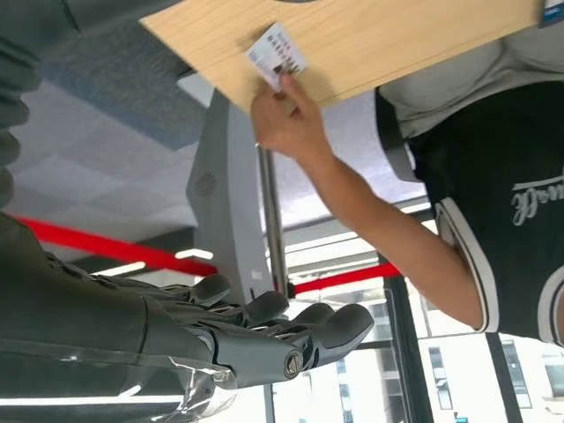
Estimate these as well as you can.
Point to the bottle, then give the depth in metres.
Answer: I can't see the bottle here.
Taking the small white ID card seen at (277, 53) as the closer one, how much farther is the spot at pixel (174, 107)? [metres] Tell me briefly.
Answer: 1.30 m, approximately.
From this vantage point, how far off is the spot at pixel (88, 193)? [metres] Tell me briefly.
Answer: 2.62 m, roughly.
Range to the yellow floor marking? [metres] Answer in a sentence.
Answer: This photo doesn't show any yellow floor marking.
